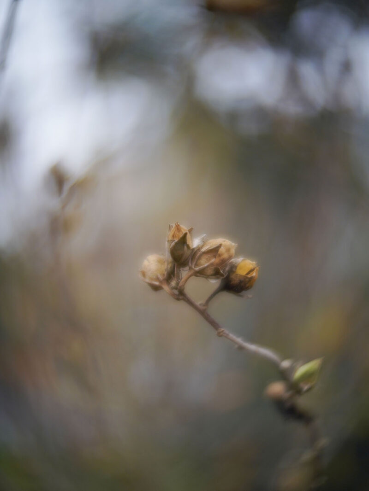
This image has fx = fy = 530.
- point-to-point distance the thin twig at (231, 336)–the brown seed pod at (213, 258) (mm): 17
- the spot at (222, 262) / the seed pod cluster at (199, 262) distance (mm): 5
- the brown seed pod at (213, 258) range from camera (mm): 111
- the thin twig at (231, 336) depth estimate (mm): 105
